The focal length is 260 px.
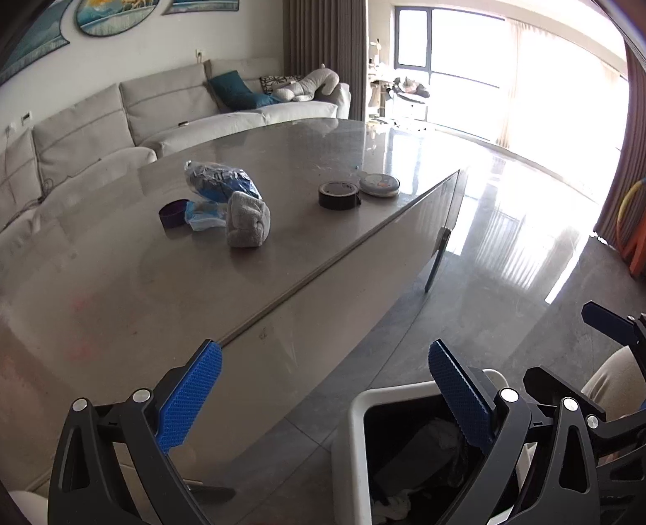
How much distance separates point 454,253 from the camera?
0.911 metres

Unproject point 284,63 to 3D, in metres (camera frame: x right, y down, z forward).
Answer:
(-0.409, -2.168, 2.125)

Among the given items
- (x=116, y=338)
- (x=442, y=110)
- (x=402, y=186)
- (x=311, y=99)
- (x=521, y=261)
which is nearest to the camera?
(x=116, y=338)

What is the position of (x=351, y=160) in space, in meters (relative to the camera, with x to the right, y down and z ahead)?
(0.052, -0.189, 0.445)

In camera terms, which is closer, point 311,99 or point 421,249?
point 421,249

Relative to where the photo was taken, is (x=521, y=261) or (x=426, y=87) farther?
(x=426, y=87)

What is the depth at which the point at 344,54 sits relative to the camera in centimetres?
180.4

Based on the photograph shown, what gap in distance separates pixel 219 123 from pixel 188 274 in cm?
138.4

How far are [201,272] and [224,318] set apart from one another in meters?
0.063

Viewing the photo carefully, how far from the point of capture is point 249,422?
25.1 centimetres

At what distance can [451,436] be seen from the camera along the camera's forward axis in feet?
0.976

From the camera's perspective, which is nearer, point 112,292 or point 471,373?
point 471,373

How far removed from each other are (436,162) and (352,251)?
36.6cm

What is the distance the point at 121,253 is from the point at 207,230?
4.75 inches

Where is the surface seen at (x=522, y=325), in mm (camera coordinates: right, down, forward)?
(644, 195, 619)

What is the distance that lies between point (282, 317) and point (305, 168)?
0.931ft

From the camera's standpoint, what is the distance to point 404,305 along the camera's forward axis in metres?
0.712

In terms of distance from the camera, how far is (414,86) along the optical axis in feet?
9.075

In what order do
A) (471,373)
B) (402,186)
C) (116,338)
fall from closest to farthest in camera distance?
1. (471,373)
2. (116,338)
3. (402,186)

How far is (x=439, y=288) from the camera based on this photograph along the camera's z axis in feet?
2.503

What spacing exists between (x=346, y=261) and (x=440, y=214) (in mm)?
338

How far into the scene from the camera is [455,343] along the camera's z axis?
23.50 inches

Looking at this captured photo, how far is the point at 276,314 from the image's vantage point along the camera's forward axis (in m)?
0.197
